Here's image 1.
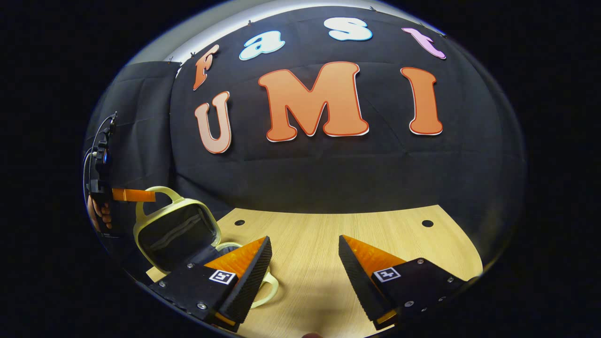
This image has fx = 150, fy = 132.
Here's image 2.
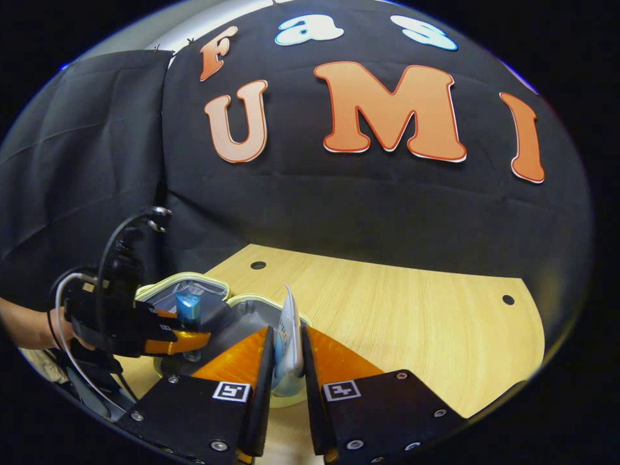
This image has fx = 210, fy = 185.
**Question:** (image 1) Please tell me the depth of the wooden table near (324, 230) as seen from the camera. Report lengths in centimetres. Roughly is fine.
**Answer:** 53 centimetres

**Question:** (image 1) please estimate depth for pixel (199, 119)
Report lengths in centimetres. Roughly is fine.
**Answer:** 58 centimetres

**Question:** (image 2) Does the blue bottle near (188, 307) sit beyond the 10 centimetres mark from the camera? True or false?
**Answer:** True

